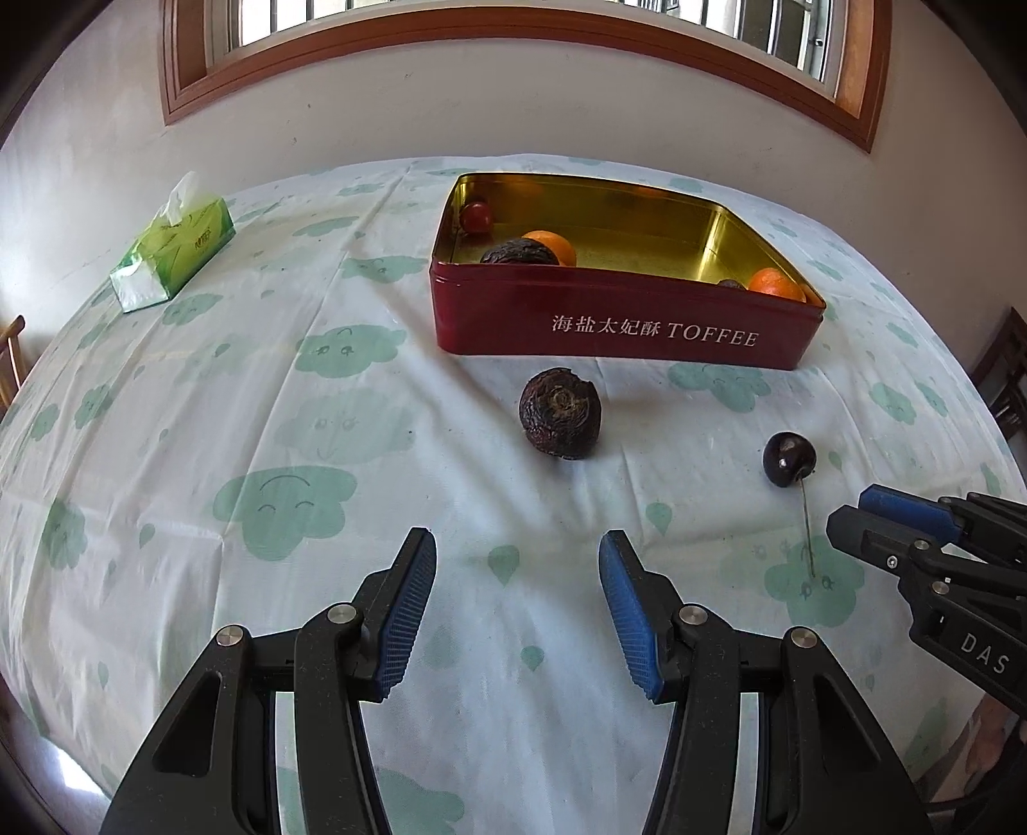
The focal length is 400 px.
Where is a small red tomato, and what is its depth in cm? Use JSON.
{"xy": [475, 216], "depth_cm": 27.8}
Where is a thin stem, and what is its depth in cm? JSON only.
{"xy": [807, 526], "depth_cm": 14.5}
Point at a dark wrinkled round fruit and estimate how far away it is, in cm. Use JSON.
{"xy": [560, 413], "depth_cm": 15.4}
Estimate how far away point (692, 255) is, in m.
0.303
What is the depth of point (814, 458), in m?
0.148
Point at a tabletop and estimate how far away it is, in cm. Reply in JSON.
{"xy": [257, 418], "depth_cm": 16.8}
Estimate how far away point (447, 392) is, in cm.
18.3
